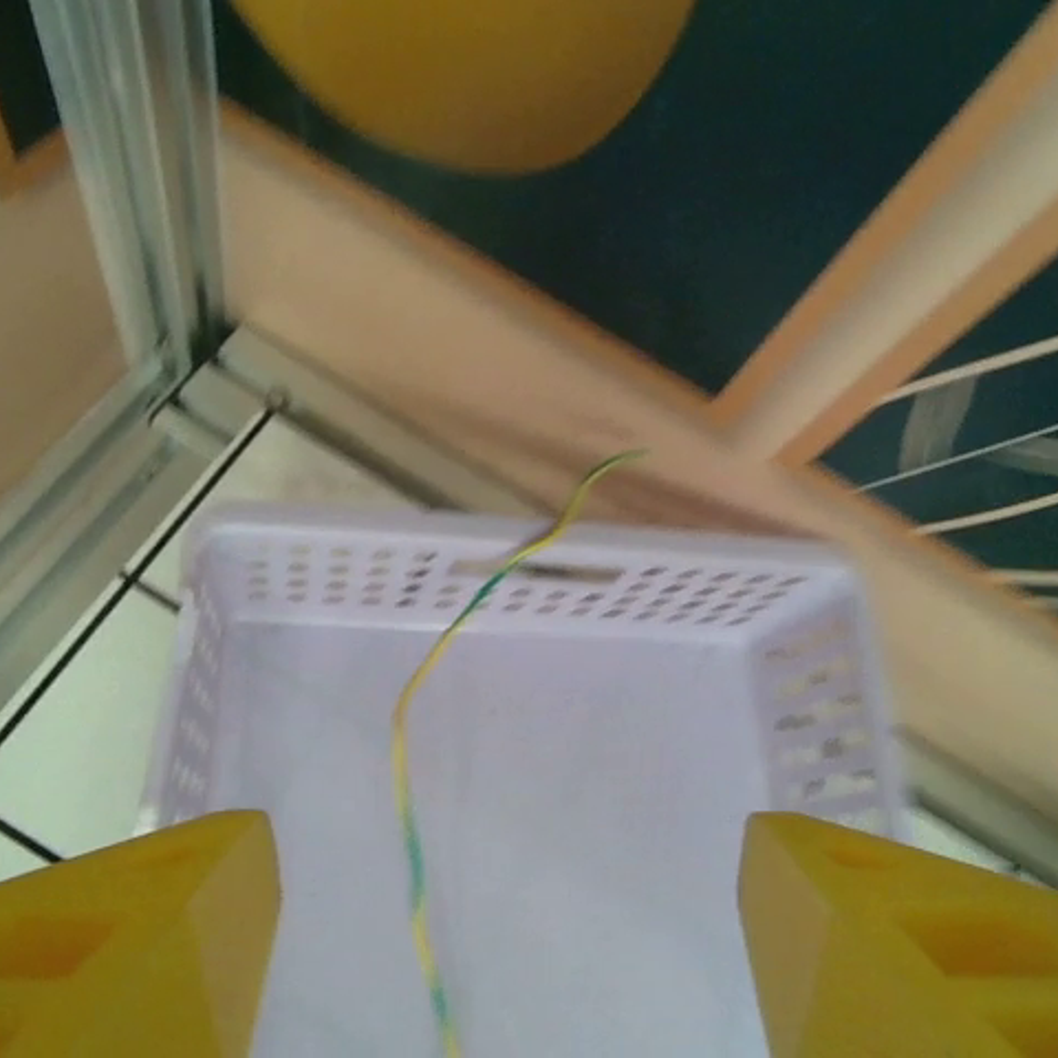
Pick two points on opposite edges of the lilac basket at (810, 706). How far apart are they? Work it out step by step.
Physical size ≈ 25.4 cm
Edge pixels: (150, 780), (898, 780)
Apparent size = 898 − 150 = 748 px
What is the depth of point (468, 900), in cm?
33.6
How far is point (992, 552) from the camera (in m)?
0.307
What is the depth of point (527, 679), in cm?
37.5
